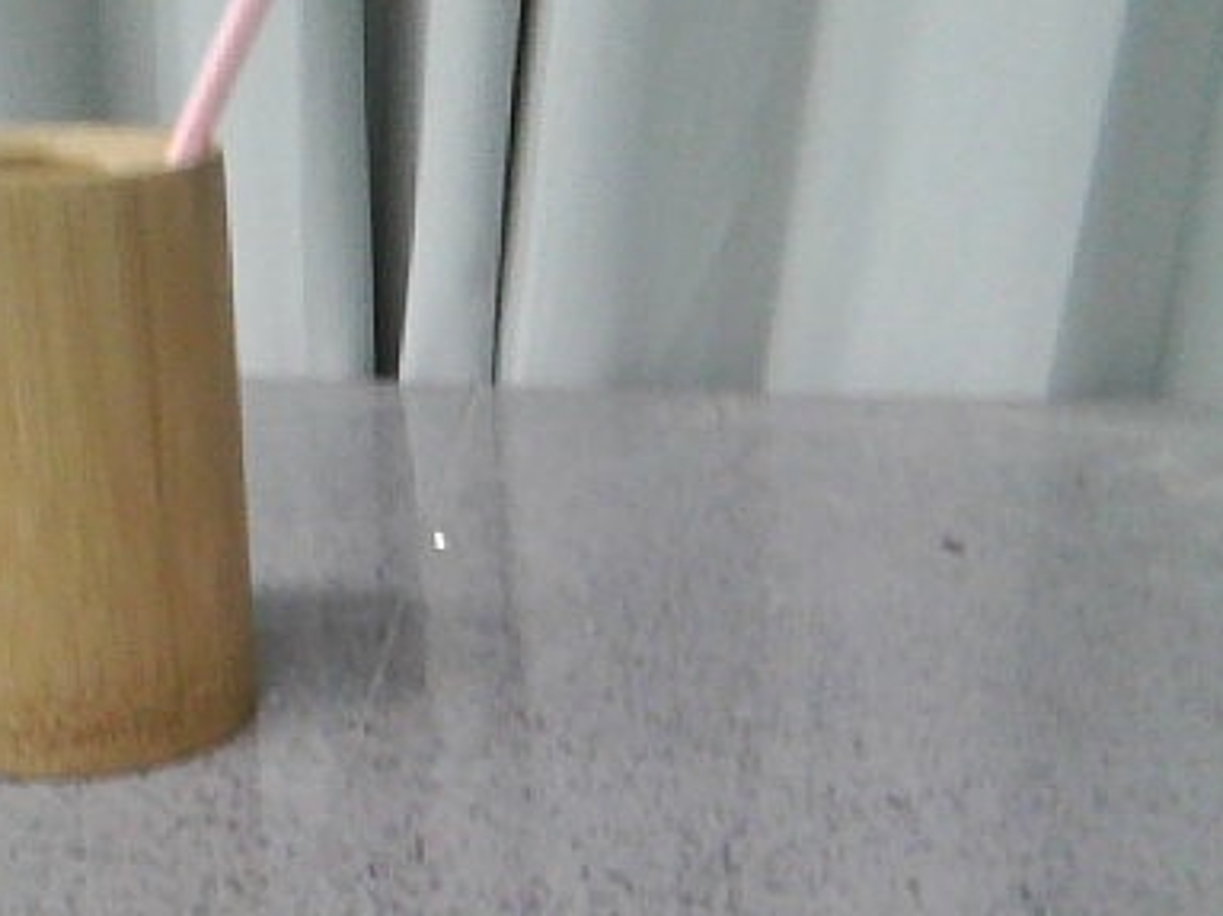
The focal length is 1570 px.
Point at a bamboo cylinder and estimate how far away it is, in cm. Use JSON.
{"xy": [36, 269], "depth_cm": 30.2}
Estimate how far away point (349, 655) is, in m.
0.415
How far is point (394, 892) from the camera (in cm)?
30.9
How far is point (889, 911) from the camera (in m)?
0.306
